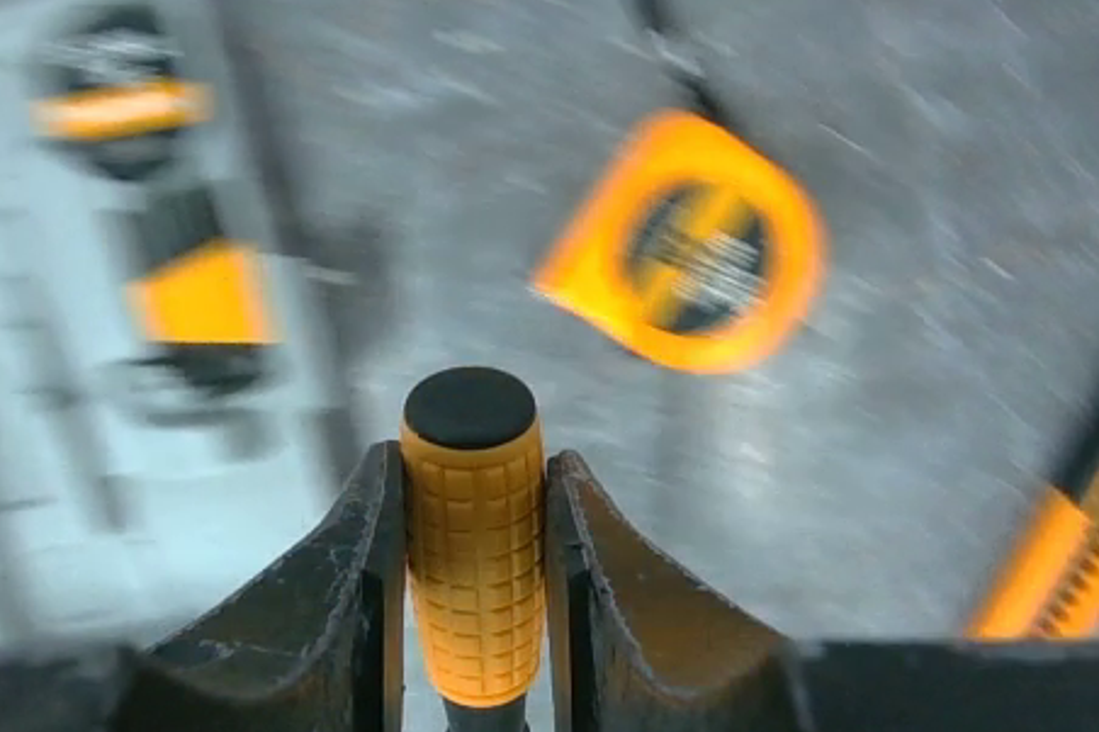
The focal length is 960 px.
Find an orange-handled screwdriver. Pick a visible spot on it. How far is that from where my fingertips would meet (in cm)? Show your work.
Where the fingertips would meet: at (478, 471), depth ≈ 14.9 cm
Orange-handled screwdriver: at (475, 611), depth ≈ 14.4 cm
Forward = object depth - fingertip depth = 14.4 - 14.9 = -0.5 cm
Right of the fingertips ≈ 0.0 cm
Down from the fingertips ≈ 2.1 cm
Distance = √(forward² + right² + down²) = √((-0.5)² + 0.0² + 2.1²) = 2.2 cm
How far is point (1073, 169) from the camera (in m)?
0.246
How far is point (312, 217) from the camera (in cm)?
27.4
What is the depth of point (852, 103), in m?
0.250
